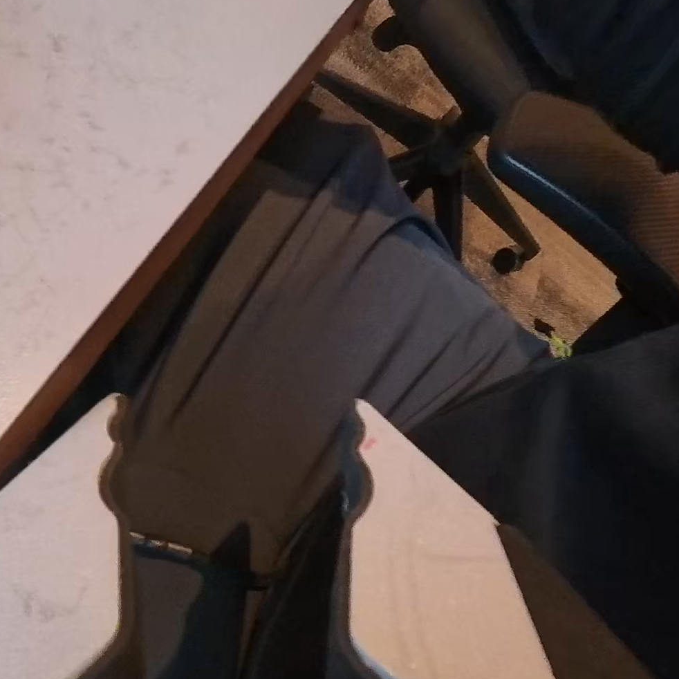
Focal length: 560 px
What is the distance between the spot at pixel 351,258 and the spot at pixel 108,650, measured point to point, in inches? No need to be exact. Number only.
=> 9
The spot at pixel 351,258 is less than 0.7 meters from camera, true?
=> yes
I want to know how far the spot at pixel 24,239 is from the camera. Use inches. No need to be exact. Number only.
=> 4
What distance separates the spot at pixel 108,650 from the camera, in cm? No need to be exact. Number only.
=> 6
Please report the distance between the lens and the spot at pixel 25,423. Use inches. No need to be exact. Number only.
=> 4
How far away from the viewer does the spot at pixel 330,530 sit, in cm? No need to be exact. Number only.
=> 20
